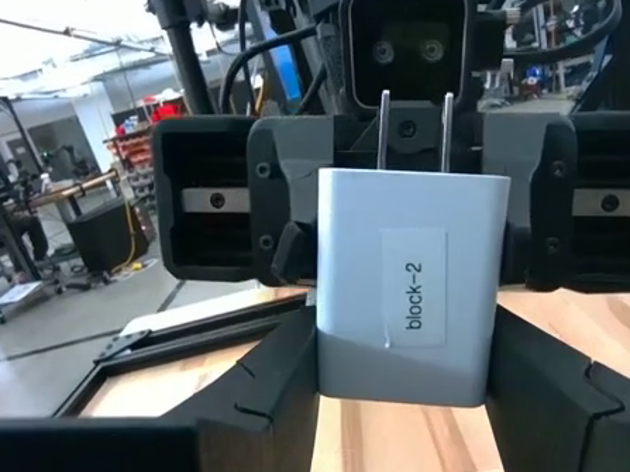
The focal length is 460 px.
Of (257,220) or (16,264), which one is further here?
(16,264)

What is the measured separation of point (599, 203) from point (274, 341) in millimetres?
122

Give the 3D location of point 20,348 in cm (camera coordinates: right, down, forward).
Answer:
(-204.3, 79.0, 336.5)

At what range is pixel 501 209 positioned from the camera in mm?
84

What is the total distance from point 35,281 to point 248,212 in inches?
191.39

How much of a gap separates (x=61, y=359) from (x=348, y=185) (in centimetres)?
340.0

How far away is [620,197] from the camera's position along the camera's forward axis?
0.467ft

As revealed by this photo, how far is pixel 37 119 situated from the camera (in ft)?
15.850

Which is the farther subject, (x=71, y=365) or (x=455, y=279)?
(x=71, y=365)

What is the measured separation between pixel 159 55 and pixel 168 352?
5249 millimetres

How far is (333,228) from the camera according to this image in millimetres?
87

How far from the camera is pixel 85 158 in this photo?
507.6cm

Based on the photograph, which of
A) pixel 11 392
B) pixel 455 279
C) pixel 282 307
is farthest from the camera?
pixel 11 392

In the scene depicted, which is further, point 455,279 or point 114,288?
point 114,288

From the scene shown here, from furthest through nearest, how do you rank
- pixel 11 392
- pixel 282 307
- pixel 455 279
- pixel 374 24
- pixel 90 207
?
pixel 90 207 > pixel 11 392 > pixel 282 307 > pixel 374 24 > pixel 455 279

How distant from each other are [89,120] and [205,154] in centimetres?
552.7

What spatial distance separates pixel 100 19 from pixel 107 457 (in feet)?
18.974

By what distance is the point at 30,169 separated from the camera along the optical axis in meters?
4.839

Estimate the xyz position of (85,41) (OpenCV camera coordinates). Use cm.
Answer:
(-233.1, -198.7, 491.0)

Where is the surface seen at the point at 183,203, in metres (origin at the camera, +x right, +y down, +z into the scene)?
(-0.047, -0.012, 0.170)

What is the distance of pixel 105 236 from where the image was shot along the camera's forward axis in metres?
4.321

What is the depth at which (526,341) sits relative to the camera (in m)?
0.080

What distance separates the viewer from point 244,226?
17.1 cm
